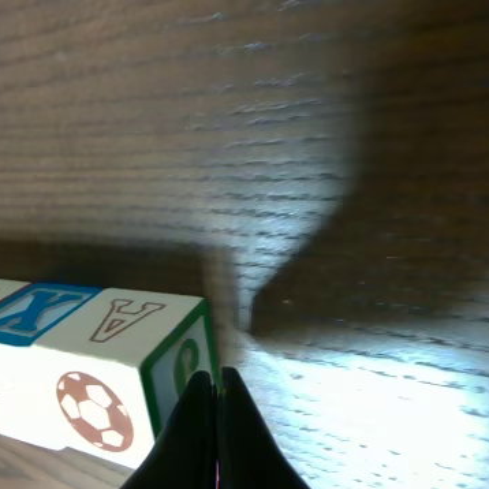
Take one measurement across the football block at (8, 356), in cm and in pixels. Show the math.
True size ~ 4.2 cm
Edges: (0, 433), (16, 281)
Apparent size = sqrt((16 - 0)**2 + (433 - 281)**2) = 153 px
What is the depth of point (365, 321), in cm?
9.2
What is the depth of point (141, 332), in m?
0.10
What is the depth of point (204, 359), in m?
0.11
